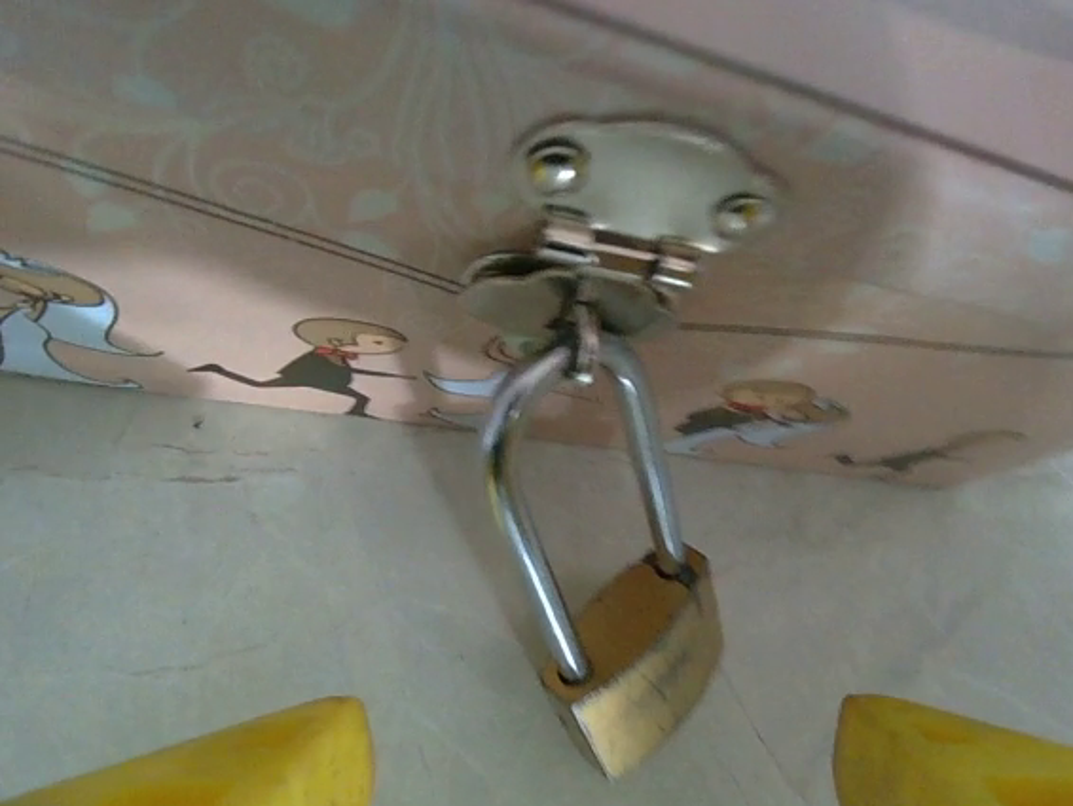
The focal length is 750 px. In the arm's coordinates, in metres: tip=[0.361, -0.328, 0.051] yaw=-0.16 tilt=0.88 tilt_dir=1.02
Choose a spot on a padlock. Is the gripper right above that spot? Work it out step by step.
Padlock: pixel (636, 655)
Spot straight below the gripper: (566, 737)
Offset right in the picture: about 0.007 m
Offset up in the picture: about 0.011 m
Picture right, in the arm's axes = (cos(yaw), sin(yaw)) = (cos(-0.16), sin(-0.16)) = (0.987, -0.159)
Picture up, in the arm's axes = (-sin(yaw), cos(yaw)) = (0.159, 0.987)
Move = offset right * picture right + offset up * picture up = 0.007 * (0.987, -0.159) + 0.011 * (0.159, 0.987) = (0.009, 0.010) m
Goal = tip + move = (0.361, -0.328) + (0.009, 0.010) = (0.370, -0.318) m
Distance to move = sqrt(0.009^2 + 0.010^2) = 0.013 m
Lined up (within 0.02 m)? 0.013 < 0.02, so yes
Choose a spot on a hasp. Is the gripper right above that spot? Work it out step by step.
Hasp: pixel (607, 217)
Spot straight below the gripper: (566, 737)
Offset right in the picture: about -0.019 m (as if seen from straight overhead; perspective puts the point's pixel right of the landing spot)
Offset up in the picture: about 0.044 m
Picture right, in the arm's axes = (cos(yaw), sin(yaw)) = (cos(-0.16), sin(-0.16)) = (0.987, -0.159)
Picture up, in the arm's axes = (-sin(yaw), cos(yaw)) = (0.159, 0.987)
Move = offset right * picture right + offset up * picture up = -0.019 * (0.987, -0.159) + 0.044 * (0.159, 0.987) = (-0.012, 0.046) m
Goal = tip + move = (0.361, -0.328) + (-0.012, 0.046) = (0.349, -0.282) m
Distance to move = sqrt((-0.012)^2 + 0.046^2) = 0.048 m
Lined up (within 0.02 m)? 0.048 >= 0.02, so no
